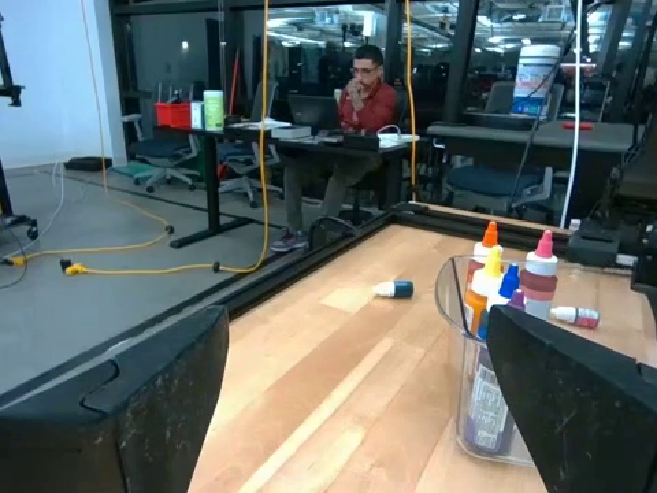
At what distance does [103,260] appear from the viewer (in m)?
2.69

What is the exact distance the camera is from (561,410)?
7.9 cm

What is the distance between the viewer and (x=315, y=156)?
2353 mm

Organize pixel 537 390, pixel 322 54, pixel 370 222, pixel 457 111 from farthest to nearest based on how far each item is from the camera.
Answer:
pixel 322 54
pixel 457 111
pixel 370 222
pixel 537 390

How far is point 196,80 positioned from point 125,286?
263.0 centimetres

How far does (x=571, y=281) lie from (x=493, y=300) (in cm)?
33.1

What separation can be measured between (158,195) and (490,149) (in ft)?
12.07

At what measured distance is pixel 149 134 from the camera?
466.2cm

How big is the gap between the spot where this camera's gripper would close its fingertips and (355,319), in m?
0.39

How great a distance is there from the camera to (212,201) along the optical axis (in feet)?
10.49

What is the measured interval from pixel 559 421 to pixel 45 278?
9.398 feet

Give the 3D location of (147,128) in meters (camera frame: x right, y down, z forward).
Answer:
(-1.925, -1.254, 4.657)

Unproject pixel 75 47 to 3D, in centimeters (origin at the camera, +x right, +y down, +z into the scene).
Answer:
(-244.3, -192.5, 421.7)

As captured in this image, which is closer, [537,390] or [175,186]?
[537,390]

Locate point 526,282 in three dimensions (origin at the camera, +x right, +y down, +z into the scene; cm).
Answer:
(19.2, 3.5, 43.2)

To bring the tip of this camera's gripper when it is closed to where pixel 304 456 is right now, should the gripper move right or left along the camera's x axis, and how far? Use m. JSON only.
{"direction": "left", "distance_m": 0.025}

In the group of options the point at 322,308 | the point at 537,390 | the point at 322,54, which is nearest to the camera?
the point at 537,390

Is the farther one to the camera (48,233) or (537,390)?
(48,233)

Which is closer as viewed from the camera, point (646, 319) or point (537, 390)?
point (537, 390)

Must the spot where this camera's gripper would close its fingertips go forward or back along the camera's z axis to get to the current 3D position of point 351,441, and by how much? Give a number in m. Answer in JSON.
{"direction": "forward", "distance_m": 0.217}

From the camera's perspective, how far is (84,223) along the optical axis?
10.833 feet

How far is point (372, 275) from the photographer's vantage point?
24.00 inches

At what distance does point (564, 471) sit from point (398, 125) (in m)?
2.61

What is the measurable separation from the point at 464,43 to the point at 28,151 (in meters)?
4.42

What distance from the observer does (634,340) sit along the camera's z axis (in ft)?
1.58

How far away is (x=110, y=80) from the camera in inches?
176.02

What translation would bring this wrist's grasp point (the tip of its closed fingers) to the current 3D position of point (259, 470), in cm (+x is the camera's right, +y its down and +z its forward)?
(-5.6, 13.2, 18.9)
